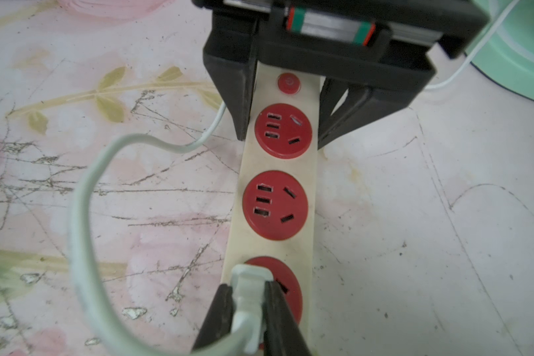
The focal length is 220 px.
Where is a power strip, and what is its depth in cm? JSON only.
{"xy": [276, 81], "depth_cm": 15.7}
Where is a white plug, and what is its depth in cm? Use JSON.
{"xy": [249, 277], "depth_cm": 9.5}
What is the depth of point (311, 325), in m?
0.135
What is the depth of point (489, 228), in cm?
16.7
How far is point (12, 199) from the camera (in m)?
0.150
